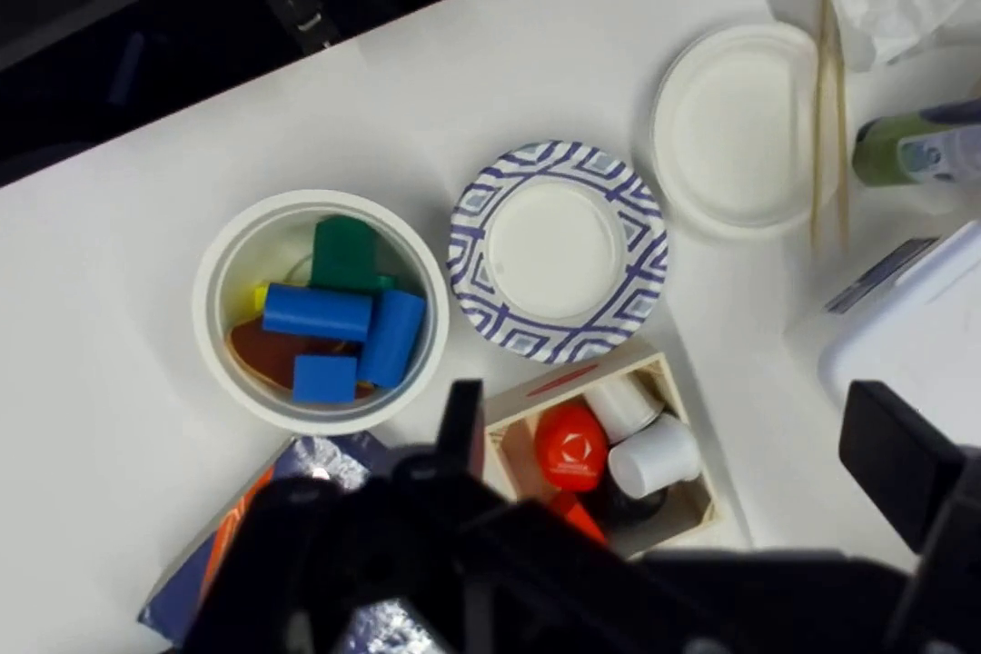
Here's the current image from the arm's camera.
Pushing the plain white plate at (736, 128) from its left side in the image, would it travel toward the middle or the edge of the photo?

the edge

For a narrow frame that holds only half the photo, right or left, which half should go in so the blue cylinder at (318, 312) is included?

left

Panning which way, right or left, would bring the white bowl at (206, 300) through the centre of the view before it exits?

left

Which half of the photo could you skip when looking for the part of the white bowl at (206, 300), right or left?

right

